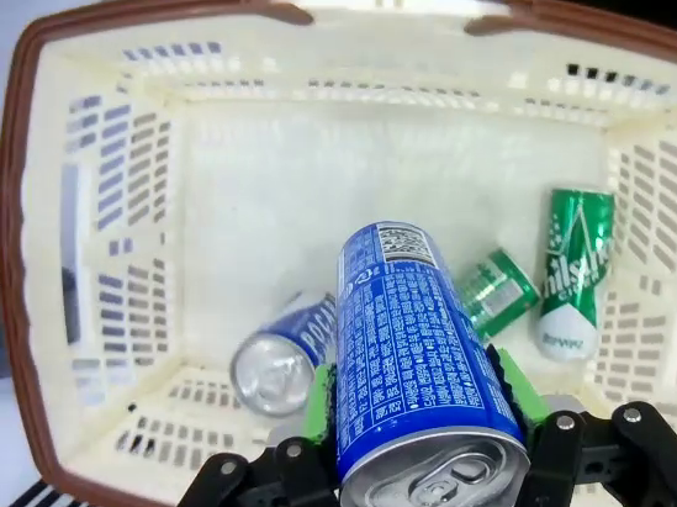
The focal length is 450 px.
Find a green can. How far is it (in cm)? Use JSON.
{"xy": [496, 292], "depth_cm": 31.5}
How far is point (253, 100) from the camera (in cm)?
34.9
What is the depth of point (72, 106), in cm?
19.7
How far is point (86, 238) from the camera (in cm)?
23.0
